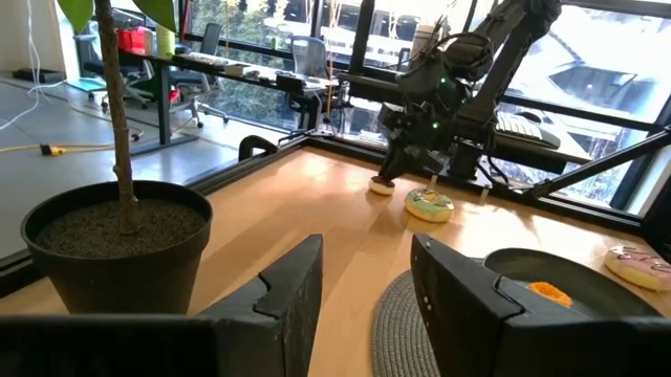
Along the camera's viewing axis, the small donut @ (382, 187) is 0.63 m out.
Along the camera's viewing axis, point (589, 164) is 0.67 m out.
The range from the camera to point (472, 228) is 0.56 m.
Relative to the camera, point (154, 156) sits at a depth of 2.52 m.
The distance of the small donut @ (382, 187) from point (472, 228) is about 0.17 m.
The direct distance between point (583, 64) and point (589, 164) works out to 2.84 m.
Between point (583, 64) and point (504, 158), the one closer to the camera is point (504, 158).
From the look of it, point (627, 72) is 2.75 m from the camera.
